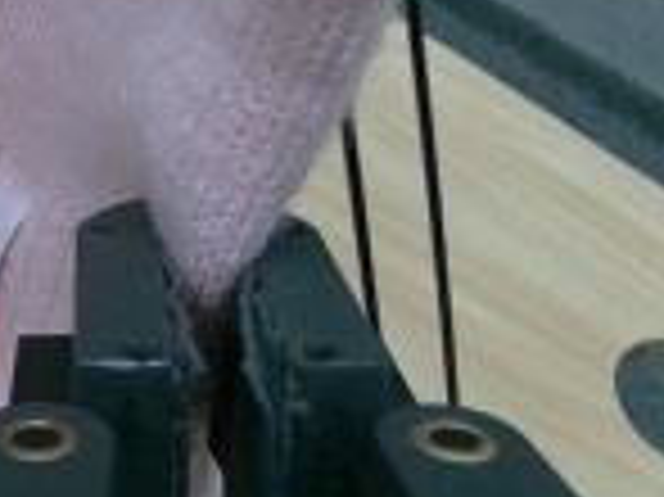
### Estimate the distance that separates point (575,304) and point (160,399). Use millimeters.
Somewhere around 320 millimeters.

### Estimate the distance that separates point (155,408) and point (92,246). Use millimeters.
Somewhere around 25 millimeters.

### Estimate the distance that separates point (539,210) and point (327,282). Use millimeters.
Somewhere around 323 millimeters.

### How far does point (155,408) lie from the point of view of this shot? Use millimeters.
77 millimeters.

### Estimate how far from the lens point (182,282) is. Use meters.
0.096 meters, roughly.

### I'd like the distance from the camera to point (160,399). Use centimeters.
Point (160,399) sits about 7.7 centimeters away.

